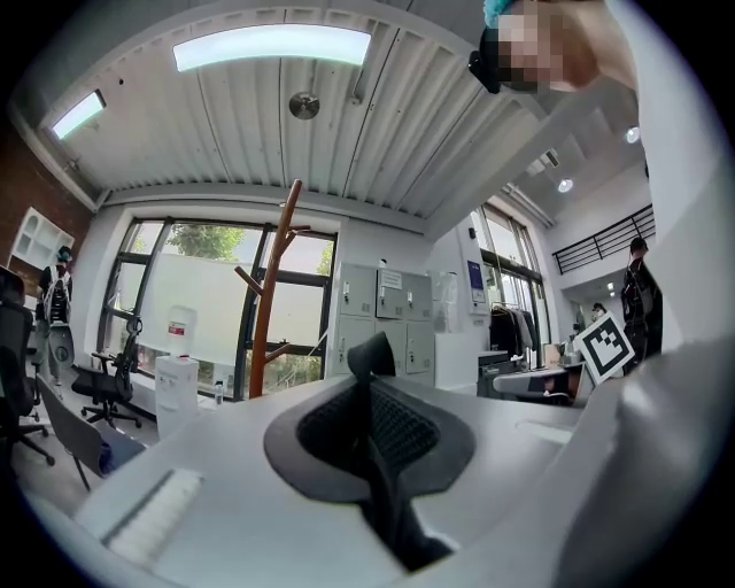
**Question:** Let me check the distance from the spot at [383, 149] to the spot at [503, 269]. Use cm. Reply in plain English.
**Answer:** Between the spot at [383, 149] and the spot at [503, 269], the distance is 382.1 centimetres.

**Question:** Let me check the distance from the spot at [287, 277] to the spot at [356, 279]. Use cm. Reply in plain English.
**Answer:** Between the spot at [287, 277] and the spot at [356, 279], the distance is 104.0 centimetres.

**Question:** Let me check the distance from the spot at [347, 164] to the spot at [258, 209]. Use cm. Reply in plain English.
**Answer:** Between the spot at [347, 164] and the spot at [258, 209], the distance is 118.9 centimetres.

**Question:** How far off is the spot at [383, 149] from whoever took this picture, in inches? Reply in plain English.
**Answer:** The spot at [383, 149] lies at roughly 56.6 inches from the camera.

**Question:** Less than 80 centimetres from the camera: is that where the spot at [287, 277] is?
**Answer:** no

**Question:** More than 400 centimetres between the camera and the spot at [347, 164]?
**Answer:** no

